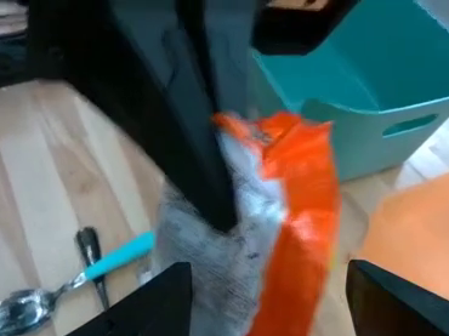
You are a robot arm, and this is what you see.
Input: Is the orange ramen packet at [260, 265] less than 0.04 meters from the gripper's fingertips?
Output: Yes.
